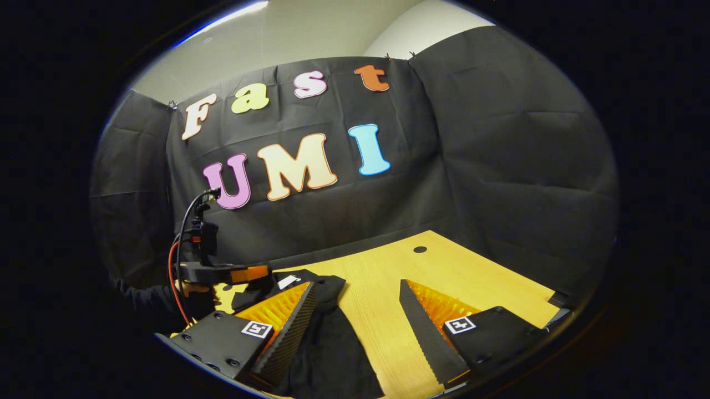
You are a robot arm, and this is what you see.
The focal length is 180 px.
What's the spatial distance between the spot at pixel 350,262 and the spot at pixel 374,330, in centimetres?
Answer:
Somewhere around 37.2 cm.
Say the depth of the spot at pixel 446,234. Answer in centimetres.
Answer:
Close to 102.4 cm.
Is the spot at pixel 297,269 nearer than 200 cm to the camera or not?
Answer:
Yes.
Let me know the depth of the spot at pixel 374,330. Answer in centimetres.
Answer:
The camera is 32.5 cm from the spot at pixel 374,330.
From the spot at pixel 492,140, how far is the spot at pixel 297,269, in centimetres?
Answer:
I'd say 112.4 cm.
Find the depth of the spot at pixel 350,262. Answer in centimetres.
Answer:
Looks like 68.4 cm.
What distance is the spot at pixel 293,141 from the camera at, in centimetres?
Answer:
I'd say 80.9 cm.
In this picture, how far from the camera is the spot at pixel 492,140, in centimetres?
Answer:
Roughly 57.6 cm.
